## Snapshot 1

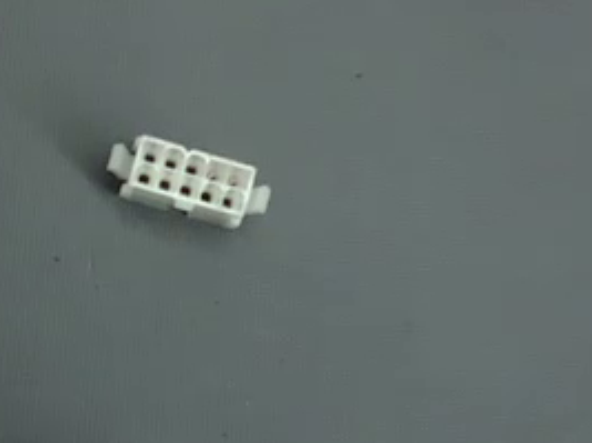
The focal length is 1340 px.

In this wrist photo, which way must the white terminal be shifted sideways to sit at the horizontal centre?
right
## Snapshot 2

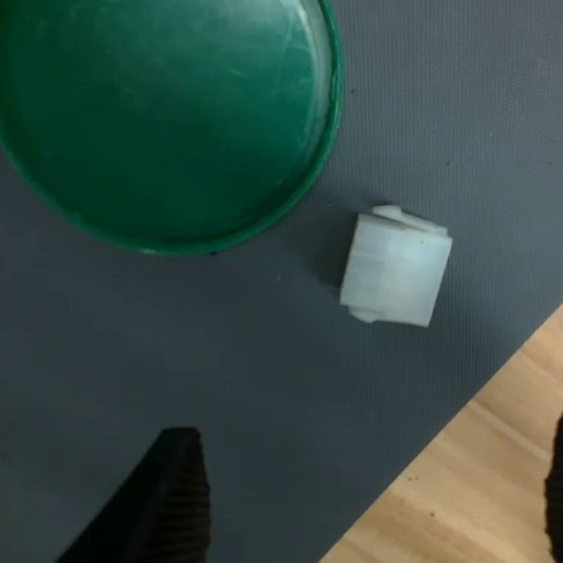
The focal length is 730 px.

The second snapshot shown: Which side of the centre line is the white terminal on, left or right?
right
